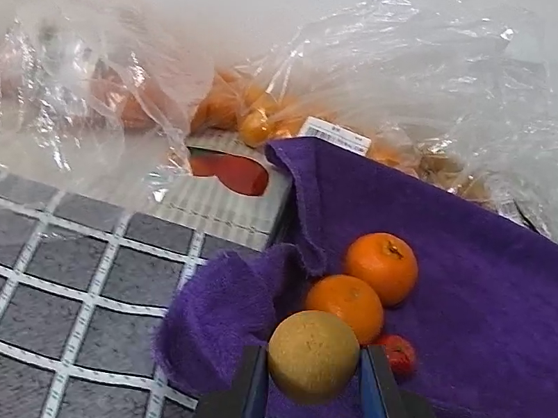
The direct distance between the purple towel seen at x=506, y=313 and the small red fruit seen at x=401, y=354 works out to 13.1 cm.
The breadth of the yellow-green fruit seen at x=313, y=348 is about 2.5 cm.
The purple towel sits 28.4 cm from the camera.
